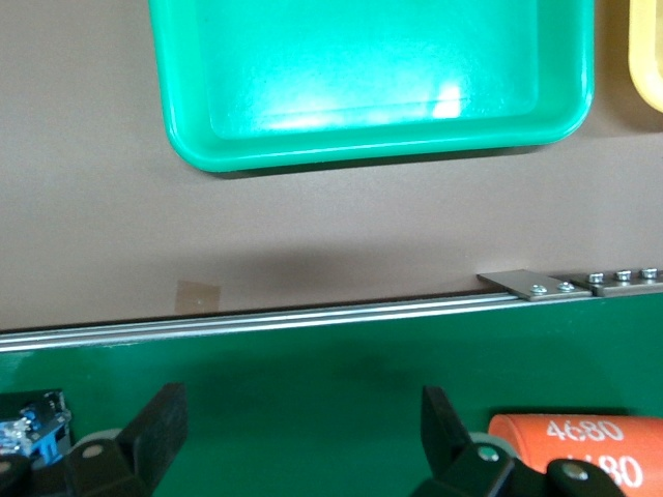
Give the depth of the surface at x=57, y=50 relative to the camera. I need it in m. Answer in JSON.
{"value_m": 0.250}
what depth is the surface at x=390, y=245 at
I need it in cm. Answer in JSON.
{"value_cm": 26.9}
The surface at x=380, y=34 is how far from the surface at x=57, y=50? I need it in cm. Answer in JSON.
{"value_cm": 20.4}
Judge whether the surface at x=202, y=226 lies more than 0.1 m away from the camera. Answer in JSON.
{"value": true}
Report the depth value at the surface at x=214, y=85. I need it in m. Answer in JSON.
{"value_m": 0.254}
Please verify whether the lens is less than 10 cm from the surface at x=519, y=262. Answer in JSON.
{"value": false}
